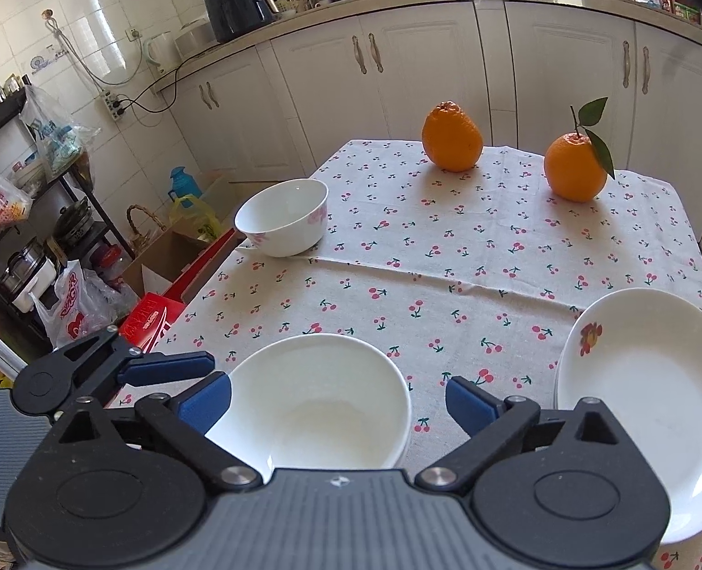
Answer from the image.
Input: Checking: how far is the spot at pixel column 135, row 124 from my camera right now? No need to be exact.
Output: 136 centimetres.
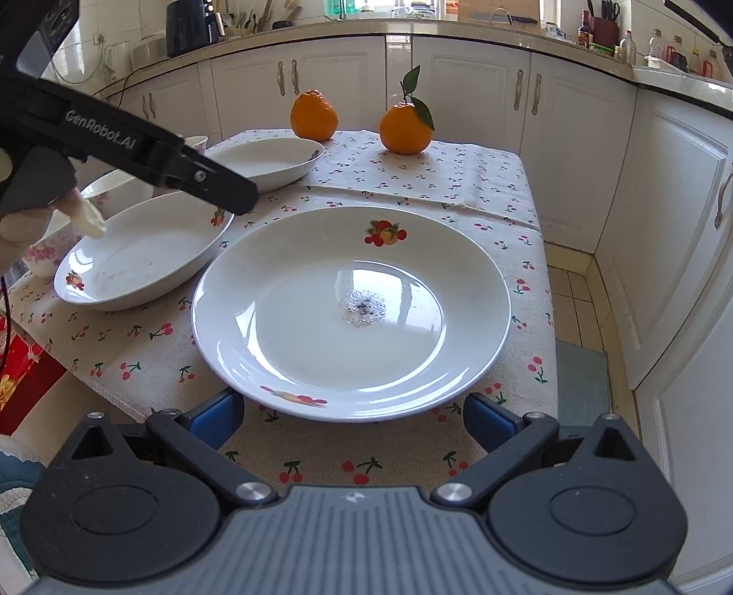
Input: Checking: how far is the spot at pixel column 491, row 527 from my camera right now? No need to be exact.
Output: 5 centimetres.
